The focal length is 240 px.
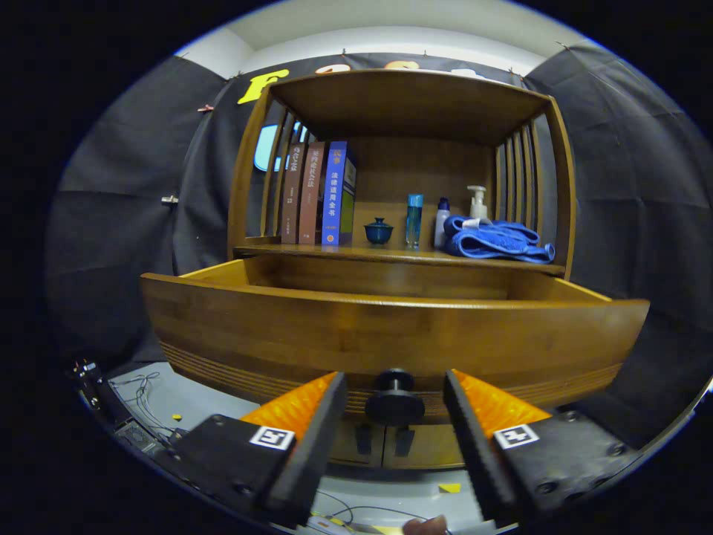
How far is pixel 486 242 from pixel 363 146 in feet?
1.678

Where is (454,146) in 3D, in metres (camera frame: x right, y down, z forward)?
(0.266, -0.414, 0.586)

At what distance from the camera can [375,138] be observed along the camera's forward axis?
626 millimetres

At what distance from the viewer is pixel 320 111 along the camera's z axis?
464 millimetres

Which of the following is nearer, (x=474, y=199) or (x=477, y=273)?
(x=477, y=273)

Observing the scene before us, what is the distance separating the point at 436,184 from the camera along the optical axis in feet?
2.013

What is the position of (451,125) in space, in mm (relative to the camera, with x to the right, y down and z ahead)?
(220, -418, 482)

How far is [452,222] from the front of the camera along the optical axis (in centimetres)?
37.1

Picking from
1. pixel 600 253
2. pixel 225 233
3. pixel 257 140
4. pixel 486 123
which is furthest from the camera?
pixel 225 233

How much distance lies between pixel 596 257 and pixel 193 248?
5.946ft

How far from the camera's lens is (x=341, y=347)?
16.1 centimetres

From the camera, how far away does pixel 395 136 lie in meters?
0.609

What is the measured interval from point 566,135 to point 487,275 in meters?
0.342

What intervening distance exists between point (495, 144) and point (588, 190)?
1.595ft

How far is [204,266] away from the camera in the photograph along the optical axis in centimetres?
111.0

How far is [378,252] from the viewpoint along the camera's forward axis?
0.379m

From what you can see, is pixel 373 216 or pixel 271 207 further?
pixel 373 216

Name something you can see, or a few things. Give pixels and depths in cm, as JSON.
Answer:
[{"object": "little lidded cup", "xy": [378, 230], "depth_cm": 55.1}, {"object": "cabinet", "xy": [403, 111], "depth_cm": 44.7}, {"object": "table", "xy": [399, 255], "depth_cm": 33.3}, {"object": "blue towel", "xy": [500, 241], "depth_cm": 32.5}]
